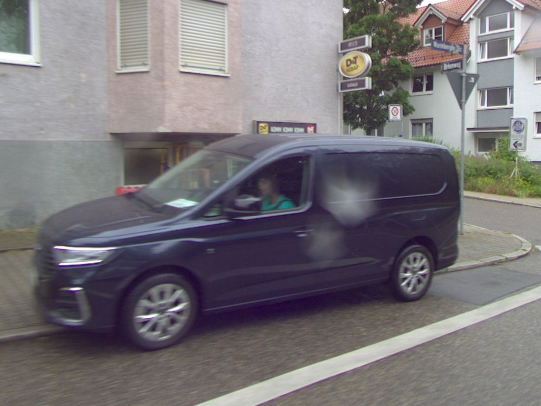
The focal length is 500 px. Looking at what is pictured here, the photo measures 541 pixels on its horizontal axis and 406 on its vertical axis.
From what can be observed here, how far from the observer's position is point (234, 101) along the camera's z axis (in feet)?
32.6

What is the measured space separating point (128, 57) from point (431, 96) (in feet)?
79.1

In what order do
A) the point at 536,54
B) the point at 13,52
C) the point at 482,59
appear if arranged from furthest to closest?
the point at 482,59, the point at 536,54, the point at 13,52

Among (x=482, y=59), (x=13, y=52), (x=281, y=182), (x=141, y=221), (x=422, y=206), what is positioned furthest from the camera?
(x=482, y=59)

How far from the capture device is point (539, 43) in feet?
79.1

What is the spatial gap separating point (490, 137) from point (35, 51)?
2510cm

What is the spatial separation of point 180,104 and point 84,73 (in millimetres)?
1859

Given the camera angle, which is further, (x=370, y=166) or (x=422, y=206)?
(x=422, y=206)

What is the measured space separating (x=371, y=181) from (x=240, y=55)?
5660mm

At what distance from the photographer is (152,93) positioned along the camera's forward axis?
29.8ft

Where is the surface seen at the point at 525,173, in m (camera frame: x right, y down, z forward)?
(9.61, -1.05, 18.54)

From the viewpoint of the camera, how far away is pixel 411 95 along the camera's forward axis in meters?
30.6

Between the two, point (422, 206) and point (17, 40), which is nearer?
point (422, 206)

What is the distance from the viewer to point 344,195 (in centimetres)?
504

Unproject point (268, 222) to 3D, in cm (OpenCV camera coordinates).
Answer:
(-2, 17, 464)

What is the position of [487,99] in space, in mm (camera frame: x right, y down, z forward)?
(12304, -5666, 27607)

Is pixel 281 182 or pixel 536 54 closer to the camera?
pixel 281 182

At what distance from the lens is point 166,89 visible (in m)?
8.99

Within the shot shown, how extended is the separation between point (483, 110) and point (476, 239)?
2031 cm

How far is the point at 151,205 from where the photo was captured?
15.2ft

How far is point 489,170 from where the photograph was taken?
19.5m

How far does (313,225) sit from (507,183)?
1584 cm

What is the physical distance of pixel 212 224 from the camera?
4.36m
